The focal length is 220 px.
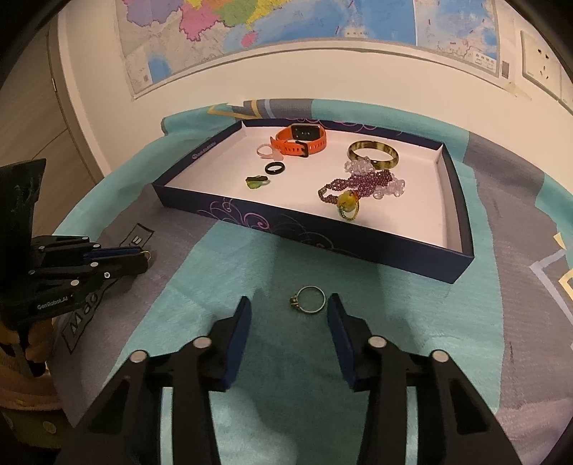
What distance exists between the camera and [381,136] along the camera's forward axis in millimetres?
234

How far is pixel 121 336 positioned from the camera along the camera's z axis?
0.12 m

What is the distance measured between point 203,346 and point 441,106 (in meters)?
0.38

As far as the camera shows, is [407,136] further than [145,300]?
Yes

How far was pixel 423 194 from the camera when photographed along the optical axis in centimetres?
18.3

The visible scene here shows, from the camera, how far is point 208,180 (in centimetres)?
24.1

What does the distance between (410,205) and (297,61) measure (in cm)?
29.9

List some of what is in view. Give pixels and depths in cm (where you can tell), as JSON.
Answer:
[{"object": "yellow-green ring", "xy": [346, 204]}, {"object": "dark blue box lid", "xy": [322, 238], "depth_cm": 14.9}, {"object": "thin silver ring", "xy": [310, 299]}, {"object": "green stone ring", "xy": [256, 182]}, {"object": "orange smartwatch", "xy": [303, 140]}, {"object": "pale pink ring", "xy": [266, 151]}]

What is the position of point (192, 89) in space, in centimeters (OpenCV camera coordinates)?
(-22.5, -37.2, 38.2)

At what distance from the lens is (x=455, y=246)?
0.13 m

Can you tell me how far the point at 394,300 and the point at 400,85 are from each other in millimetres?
307

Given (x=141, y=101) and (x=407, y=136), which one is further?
(x=141, y=101)

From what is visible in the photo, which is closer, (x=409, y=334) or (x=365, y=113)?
(x=409, y=334)

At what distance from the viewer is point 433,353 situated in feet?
0.20

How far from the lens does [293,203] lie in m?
0.19

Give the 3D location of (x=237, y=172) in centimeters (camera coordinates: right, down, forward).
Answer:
(-5.9, -8.8, 24.2)

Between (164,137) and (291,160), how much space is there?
40.4 centimetres

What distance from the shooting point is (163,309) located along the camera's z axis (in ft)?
0.46
